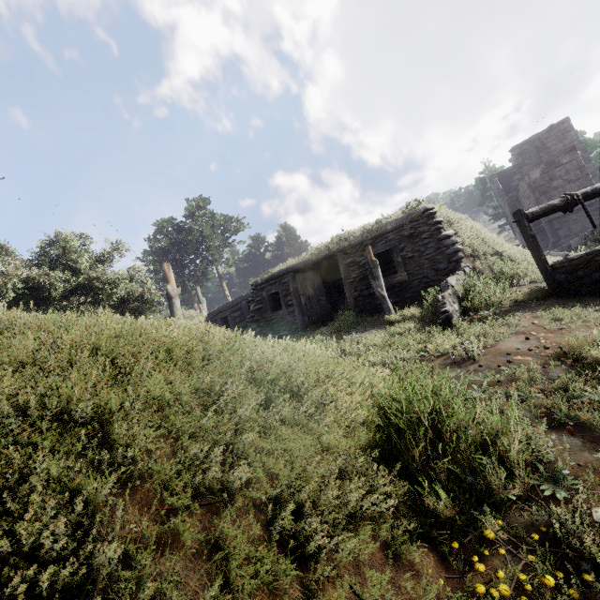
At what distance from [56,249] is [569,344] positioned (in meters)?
14.9

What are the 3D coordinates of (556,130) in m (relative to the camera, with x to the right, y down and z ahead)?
(21.05, -13.89, 24.62)

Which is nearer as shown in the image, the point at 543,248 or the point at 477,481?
the point at 477,481

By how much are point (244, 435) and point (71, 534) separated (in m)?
0.96

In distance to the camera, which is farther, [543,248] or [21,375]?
[543,248]

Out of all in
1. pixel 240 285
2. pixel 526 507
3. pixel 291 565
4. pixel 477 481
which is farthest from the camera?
pixel 240 285

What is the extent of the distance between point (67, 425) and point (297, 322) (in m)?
11.3

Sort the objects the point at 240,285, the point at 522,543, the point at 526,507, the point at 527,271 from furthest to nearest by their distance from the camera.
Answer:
1. the point at 240,285
2. the point at 527,271
3. the point at 526,507
4. the point at 522,543

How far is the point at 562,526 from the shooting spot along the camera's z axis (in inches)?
74.6

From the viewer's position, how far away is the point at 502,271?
9.05 m

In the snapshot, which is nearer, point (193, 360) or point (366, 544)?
point (366, 544)

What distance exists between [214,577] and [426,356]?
450 centimetres

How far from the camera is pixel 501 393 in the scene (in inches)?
133

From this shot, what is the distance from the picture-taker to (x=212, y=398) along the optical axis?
2156mm

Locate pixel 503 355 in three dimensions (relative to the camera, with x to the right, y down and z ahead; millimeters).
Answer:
(2873, 786, 4227)

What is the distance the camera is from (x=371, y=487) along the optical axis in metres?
2.23

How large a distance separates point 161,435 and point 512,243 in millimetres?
45610

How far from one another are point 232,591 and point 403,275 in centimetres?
924

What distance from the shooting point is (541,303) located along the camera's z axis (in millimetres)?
5645

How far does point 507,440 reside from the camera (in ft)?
7.72

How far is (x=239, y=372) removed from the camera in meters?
2.46

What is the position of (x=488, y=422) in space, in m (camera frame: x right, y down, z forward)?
(1.79, 1.16, 2.85)

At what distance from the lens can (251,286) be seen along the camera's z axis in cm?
1434
